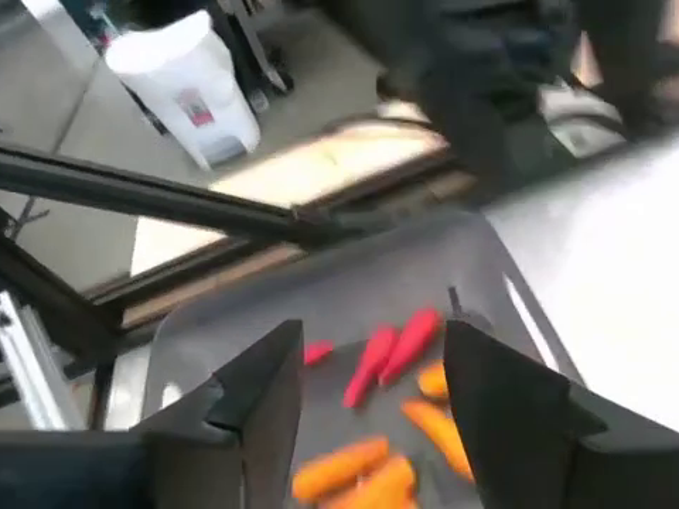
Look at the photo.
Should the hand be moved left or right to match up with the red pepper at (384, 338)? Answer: Right.
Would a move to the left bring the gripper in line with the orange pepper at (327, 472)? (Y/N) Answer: Y.
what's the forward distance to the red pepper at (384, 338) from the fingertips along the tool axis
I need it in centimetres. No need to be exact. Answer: About 16 centimetres.
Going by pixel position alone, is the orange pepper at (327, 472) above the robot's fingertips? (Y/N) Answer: N.
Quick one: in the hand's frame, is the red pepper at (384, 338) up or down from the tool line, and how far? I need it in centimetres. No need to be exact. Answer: It's 9 centimetres down.
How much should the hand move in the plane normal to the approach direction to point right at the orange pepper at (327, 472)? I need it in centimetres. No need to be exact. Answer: 1 centimetre to the left, 14 centimetres down.
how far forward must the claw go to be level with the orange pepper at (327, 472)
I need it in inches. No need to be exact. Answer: About 4 inches.
